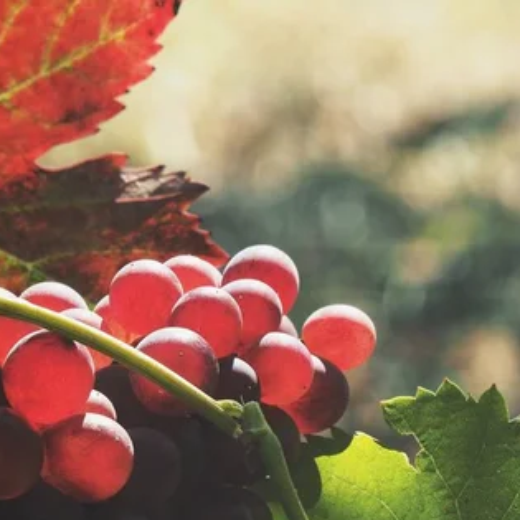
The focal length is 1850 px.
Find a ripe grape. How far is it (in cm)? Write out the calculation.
Position in the image: (48, 378)
Endpoints: (42, 430), (53, 332)
Apparent span = sqrt((53 - 42)**2 + (430 - 332)**2) = 99 px
Physical span ~ 1.6 cm
Depth = focal length * physical span / apparent span = 1850 * 1.6 / 99 = 29.9 cm
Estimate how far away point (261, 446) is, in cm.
30.9
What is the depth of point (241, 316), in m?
0.34
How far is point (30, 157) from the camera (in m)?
0.38
